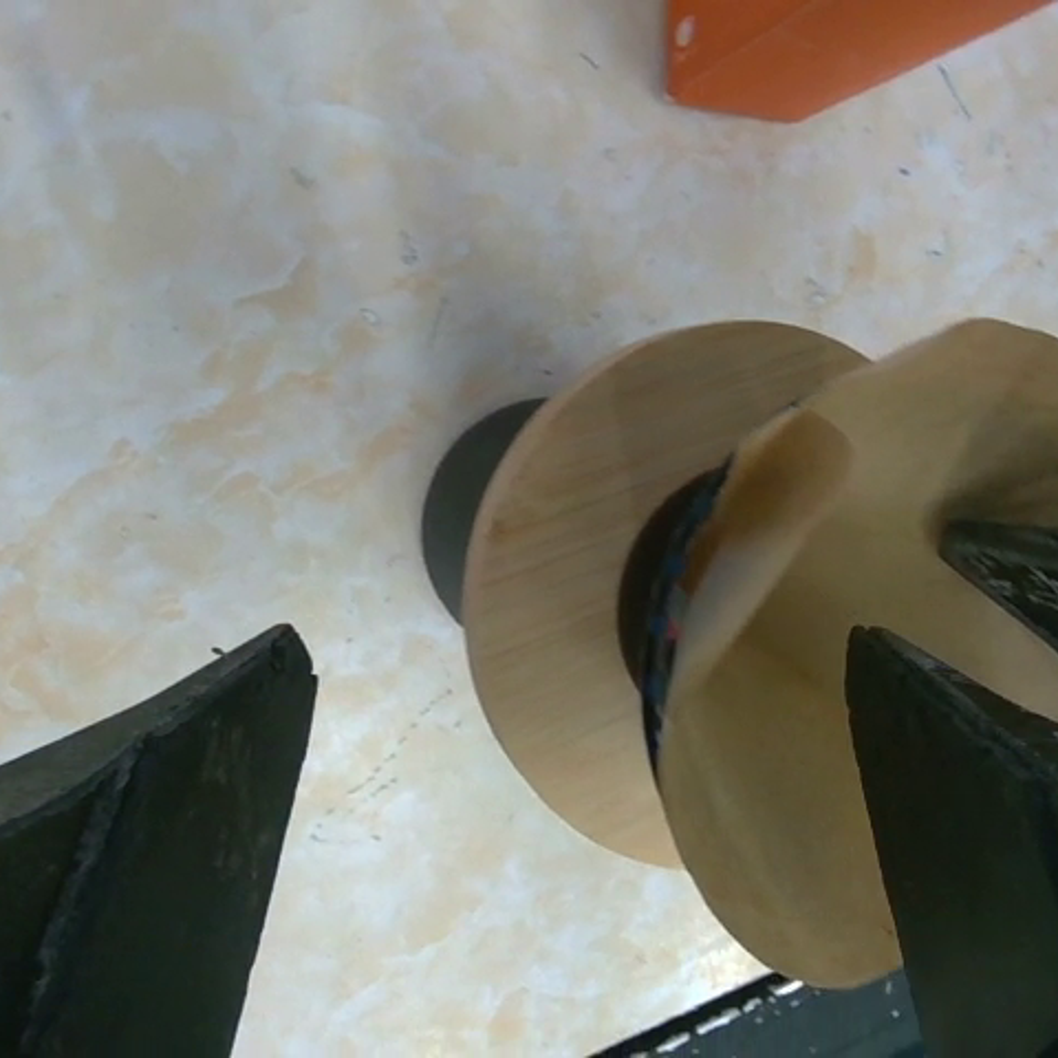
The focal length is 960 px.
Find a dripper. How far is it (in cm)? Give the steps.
Pixel: (576, 574)
Opposite edges: (518, 771), (684, 327)
Size in pixels = sqrt((684 - 518)^2 + (771 - 327)^2) = 474 px
True size ≈ 9.6 cm
Distance = focal length * true size / size in pixels = 960 * 9.6 / 474 = 19.4 cm
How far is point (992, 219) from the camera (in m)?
0.386
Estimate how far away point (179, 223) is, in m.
0.290
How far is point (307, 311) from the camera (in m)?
0.305
